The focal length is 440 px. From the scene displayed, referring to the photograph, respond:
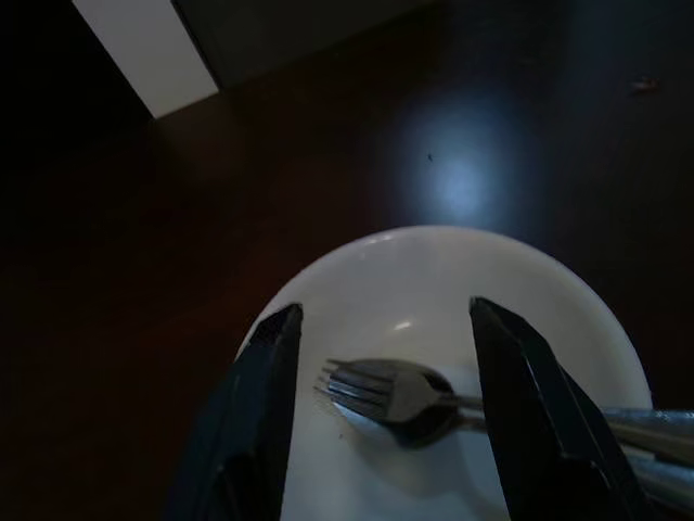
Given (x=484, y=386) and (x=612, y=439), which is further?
(x=484, y=386)

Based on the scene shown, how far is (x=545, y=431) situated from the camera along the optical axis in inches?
2.67

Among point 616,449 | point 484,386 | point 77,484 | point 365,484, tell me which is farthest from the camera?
point 77,484

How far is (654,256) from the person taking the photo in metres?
0.205

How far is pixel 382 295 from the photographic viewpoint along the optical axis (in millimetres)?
200

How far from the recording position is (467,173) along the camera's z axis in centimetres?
28.3

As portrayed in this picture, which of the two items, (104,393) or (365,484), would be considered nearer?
(365,484)

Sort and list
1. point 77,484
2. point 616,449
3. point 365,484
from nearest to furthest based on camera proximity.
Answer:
point 616,449 → point 365,484 → point 77,484

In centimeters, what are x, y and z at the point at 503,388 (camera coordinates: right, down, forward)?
(3.1, 2.7, 8.6)

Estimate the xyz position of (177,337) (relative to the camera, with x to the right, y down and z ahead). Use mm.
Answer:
(-101, 49, 258)

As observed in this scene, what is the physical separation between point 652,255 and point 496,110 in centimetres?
16.2

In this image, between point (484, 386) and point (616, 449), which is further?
point (484, 386)

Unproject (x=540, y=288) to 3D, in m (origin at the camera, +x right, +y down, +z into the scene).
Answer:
(0.076, 0.014, 0.172)

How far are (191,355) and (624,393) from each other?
0.677ft

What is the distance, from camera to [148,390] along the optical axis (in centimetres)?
23.9

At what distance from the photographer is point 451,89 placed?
0.356 metres

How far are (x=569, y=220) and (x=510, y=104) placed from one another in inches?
5.02

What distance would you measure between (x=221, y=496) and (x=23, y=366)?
0.300 metres

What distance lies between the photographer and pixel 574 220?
23.3 centimetres

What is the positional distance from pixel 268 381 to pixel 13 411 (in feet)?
0.898

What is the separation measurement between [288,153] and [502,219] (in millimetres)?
194

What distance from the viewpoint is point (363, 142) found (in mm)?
341

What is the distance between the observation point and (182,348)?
25.0cm
